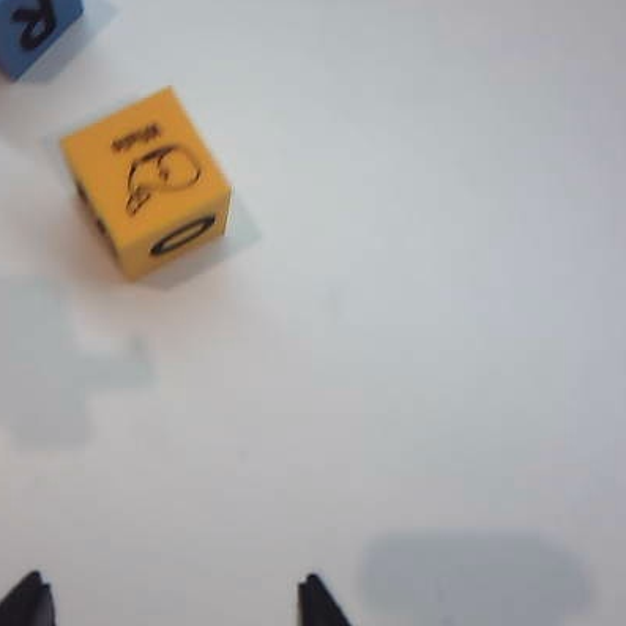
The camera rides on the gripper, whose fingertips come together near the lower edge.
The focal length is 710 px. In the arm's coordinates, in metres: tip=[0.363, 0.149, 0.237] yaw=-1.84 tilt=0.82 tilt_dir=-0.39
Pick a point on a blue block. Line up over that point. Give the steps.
Blue block: pixel (2, 0)
Where the gripper would land: (162, 542)
Error right in the picture ~ -0.074 m
Error up in the picture ~ 0.210 m
Picture right, in the arm's axes = (cos(yaw), sin(yaw)) = (cos(-1.84), sin(-1.84)) = (-0.266, -0.964)
Picture up, in the arm's axes = (-sin(yaw), cos(yaw)) = (0.964, -0.266)
Move = error right * picture right + error up * picture up = -0.074 * (-0.266, -0.964) + 0.210 * (0.964, -0.266) = (0.222, 0.015) m
Goal = tip + move = (0.363, 0.149) + (0.222, 0.015) = (0.585, 0.164) m
Length of the move = sqrt(0.222**2 + 0.015**2) = 0.223 m
Lined up already (within 0.02 m)? 0.223 >= 0.02, so no
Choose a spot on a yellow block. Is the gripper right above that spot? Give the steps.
Yellow block: pixel (145, 183)
Where the gripper would land: (162, 542)
Error right in the picture ~ -0.013 m
Error up in the picture ~ 0.134 m
Picture right, in the arm's axes = (cos(yaw), sin(yaw)) = (cos(-1.84), sin(-1.84)) = (-0.266, -0.964)
Picture up, in the arm's axes = (-sin(yaw), cos(yaw)) = (0.964, -0.266)
Move = error right * picture right + error up * picture up = -0.013 * (-0.266, -0.964) + 0.134 * (0.964, -0.266) = (0.133, -0.023) m
Goal = tip + move = (0.363, 0.149) + (0.133, -0.023) = (0.496, 0.126) m
Length of the move = sqrt(0.133**2 + (-0.023)**2) = 0.135 m
Lined up (within 0.02 m)? 0.135 >= 0.02, so no
